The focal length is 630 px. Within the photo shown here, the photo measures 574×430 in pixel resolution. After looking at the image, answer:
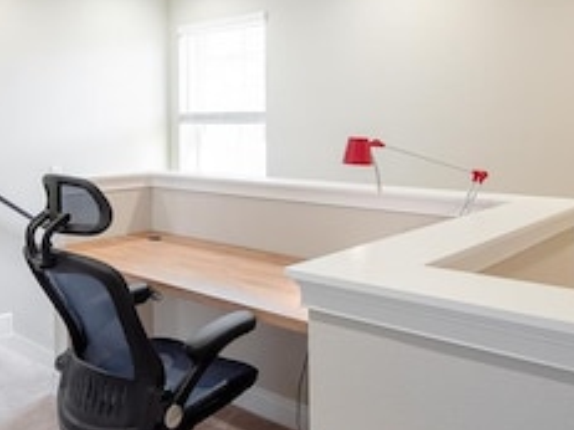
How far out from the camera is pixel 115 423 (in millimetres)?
1897

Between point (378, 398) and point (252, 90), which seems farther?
point (252, 90)

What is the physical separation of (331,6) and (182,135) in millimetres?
1635

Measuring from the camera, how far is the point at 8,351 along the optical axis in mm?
3846

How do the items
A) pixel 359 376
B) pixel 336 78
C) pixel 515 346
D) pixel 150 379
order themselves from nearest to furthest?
pixel 515 346 < pixel 359 376 < pixel 150 379 < pixel 336 78

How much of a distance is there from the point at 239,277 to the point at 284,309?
0.43 m

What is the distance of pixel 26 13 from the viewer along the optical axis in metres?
3.90

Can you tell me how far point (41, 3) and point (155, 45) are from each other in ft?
3.33

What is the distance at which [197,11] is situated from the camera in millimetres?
4639

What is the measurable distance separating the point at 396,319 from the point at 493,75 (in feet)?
8.31

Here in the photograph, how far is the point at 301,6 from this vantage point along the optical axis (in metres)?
4.08

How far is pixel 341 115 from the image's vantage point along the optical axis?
157 inches

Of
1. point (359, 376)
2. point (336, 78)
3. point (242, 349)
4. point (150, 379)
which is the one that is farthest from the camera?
point (336, 78)

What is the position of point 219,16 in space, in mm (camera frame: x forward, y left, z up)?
(4502, 509, 1490)

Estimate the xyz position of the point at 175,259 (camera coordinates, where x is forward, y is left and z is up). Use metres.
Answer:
(2.74, 0.49, -0.17)

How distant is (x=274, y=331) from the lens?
2979mm

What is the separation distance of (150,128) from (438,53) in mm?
2298

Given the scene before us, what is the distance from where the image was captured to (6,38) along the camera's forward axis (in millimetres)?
3807

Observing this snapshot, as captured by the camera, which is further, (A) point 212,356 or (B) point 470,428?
(A) point 212,356

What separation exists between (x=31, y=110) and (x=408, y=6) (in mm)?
2489

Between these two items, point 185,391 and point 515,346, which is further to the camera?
point 185,391

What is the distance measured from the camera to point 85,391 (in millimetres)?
1952

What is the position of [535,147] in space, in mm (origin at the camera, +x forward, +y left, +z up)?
(3312, -1231, 367)
